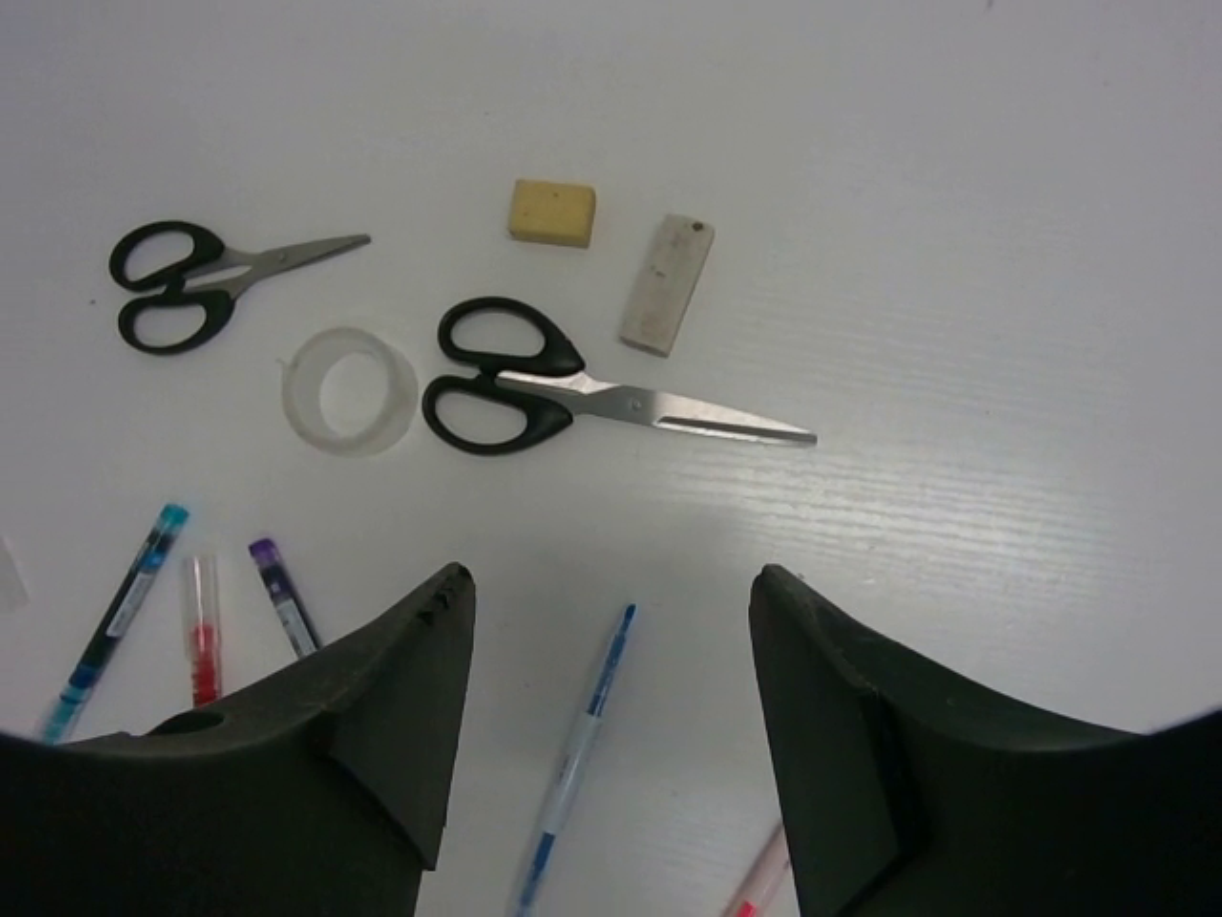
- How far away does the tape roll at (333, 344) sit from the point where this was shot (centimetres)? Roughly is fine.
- From the lens, the tape roll at (333, 344) is about 30 centimetres away.
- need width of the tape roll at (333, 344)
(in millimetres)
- The tape roll at (333, 344) has a width of 52 millimetres.
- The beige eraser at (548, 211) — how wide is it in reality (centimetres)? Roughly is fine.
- The beige eraser at (548, 211) has a width of 3 centimetres.
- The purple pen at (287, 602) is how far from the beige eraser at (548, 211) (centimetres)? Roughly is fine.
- The straight-line distance between the beige eraser at (548, 211) and the purple pen at (287, 602) is 19 centimetres.
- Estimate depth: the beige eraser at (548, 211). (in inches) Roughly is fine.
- The range from the camera to the beige eraser at (548, 211) is 12 inches.
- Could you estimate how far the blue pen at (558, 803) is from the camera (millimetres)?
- From where the picture was taken, the blue pen at (558, 803) is about 291 millimetres away.
